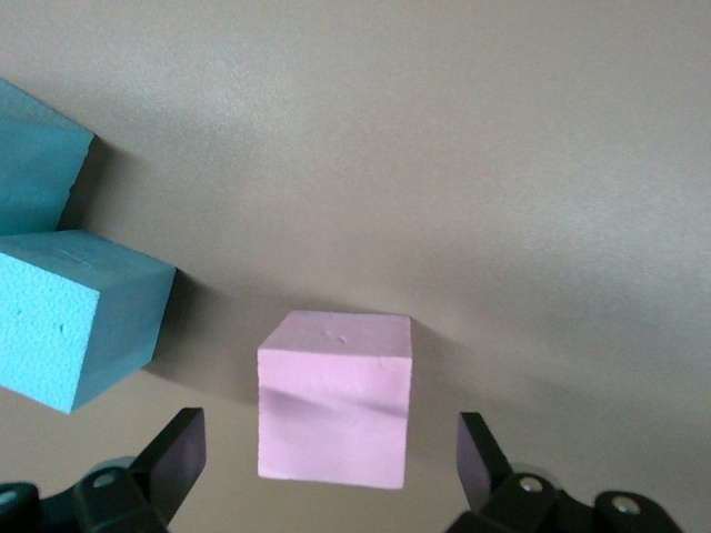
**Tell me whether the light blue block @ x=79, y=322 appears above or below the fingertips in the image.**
above

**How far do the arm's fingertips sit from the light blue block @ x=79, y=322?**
around 114 mm

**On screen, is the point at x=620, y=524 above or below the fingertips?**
below

